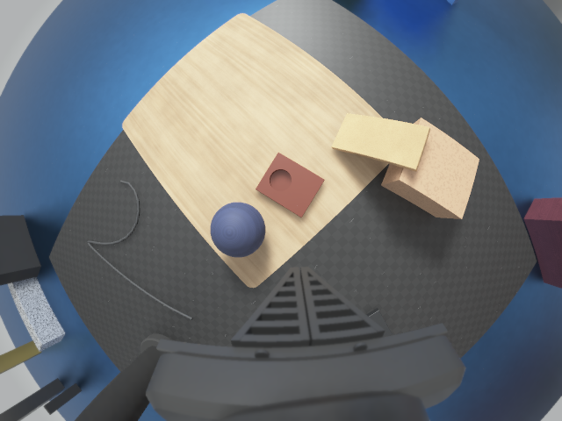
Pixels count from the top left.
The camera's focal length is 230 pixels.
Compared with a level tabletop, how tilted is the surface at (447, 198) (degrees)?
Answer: about 0°
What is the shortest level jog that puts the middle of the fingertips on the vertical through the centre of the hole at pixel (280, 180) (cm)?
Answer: about 8 cm
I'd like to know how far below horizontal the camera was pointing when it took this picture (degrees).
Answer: about 85°
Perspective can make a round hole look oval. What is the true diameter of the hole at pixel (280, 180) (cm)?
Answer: about 3 cm
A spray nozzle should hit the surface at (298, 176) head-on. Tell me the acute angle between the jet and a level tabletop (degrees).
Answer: about 90°
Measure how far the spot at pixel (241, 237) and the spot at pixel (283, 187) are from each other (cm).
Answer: about 9 cm
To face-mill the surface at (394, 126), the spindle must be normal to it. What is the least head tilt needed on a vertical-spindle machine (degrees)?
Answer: about 38°
